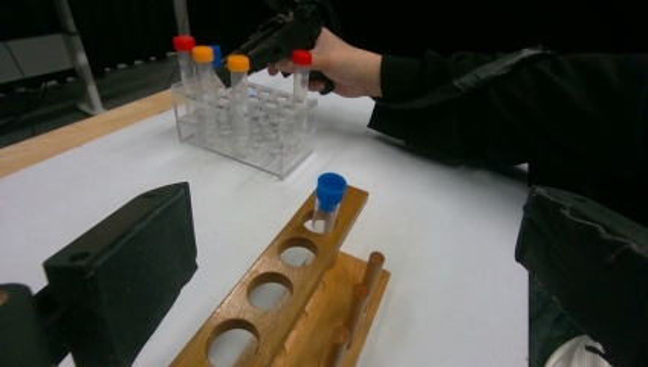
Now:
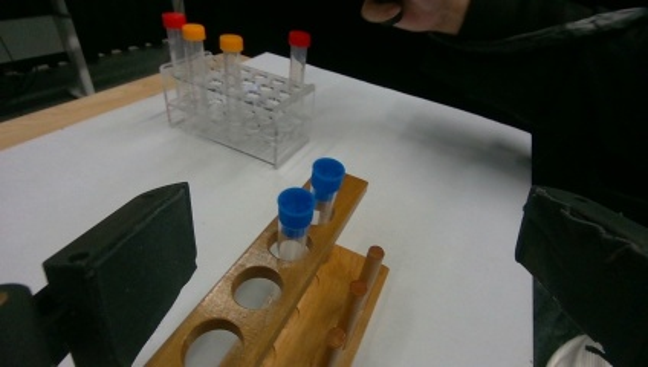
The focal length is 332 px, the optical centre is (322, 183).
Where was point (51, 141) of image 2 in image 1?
[70, 158]
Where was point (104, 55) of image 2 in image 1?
[111, 70]
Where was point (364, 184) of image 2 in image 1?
[365, 194]
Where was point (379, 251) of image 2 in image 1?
[380, 257]
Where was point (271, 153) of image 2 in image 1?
[276, 165]
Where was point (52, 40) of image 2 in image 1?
[61, 57]
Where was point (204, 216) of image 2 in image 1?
[215, 226]
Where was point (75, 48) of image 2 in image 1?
[83, 64]
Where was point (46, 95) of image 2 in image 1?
[55, 110]
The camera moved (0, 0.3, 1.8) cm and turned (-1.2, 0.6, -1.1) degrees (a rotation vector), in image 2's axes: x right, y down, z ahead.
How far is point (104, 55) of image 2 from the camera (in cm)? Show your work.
Match in image 1: (111, 70)
Lens distortion: small
Without the rotation = (111, 70) rotated by (1.2, -0.6, 1.1) degrees = (107, 57)
Disparity in x = 107 − 104 = 3 px, too small to triangulate
Estimated depth ≈ 207.3 cm
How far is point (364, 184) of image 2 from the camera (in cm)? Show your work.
Match in image 1: (365, 194)
Lens distortion: small
Without the rotation = (365, 194) rotated by (1.2, -0.6, 1.1) degrees = (361, 188)
Disparity in y = 188 − 184 = 4 px, too small to triangulate
Estimated depth ≈ 22.0 cm
